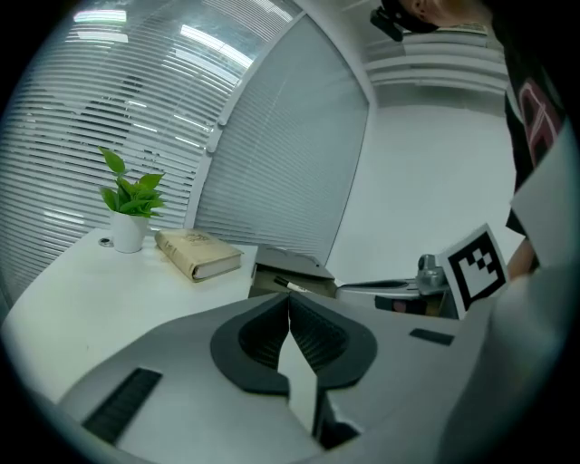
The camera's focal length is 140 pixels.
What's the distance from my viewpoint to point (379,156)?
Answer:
About 103.1 cm.
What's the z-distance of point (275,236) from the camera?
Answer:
Roughly 71.6 cm from the viewpoint.
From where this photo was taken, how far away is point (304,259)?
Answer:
47.8 cm or so.
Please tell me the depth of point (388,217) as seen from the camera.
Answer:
I'd estimate 97.1 cm.
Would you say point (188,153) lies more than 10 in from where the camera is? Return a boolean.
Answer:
True
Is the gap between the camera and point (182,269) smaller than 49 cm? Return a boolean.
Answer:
True
